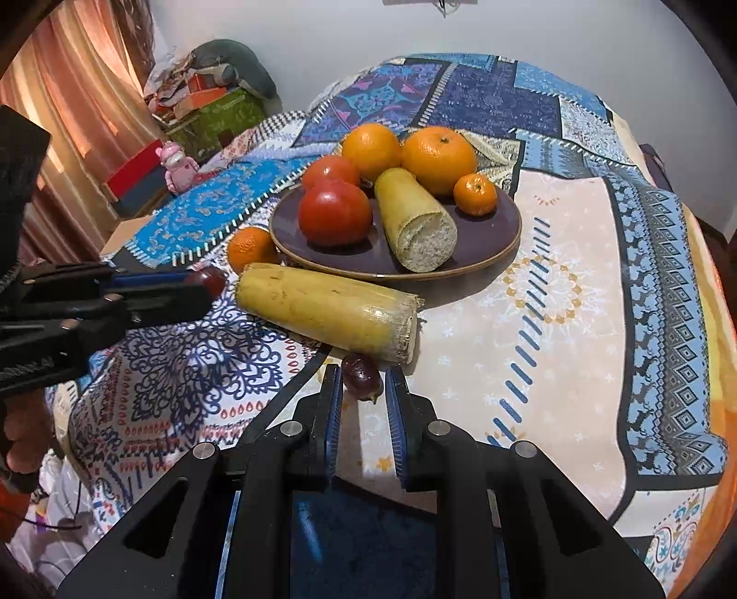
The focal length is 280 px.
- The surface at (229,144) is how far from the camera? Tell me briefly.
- Its depth is about 955 mm.
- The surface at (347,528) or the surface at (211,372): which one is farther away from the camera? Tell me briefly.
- The surface at (211,372), I'd say.
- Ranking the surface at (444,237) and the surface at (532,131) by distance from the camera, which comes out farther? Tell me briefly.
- The surface at (532,131) is the more distant one.
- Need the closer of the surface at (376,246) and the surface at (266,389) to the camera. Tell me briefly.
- That's the surface at (266,389).
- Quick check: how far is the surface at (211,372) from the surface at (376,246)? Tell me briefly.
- Approximately 133 mm.
